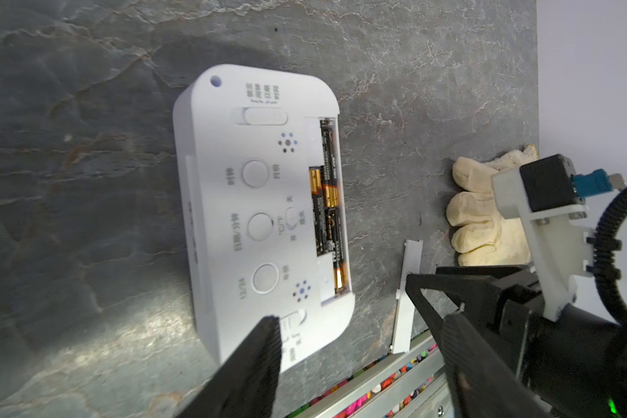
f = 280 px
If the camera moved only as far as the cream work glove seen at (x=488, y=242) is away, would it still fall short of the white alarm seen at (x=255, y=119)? no
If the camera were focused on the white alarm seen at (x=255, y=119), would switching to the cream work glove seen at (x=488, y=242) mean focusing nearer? no
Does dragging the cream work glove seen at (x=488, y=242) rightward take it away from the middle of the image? yes
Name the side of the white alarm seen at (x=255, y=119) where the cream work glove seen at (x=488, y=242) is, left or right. right
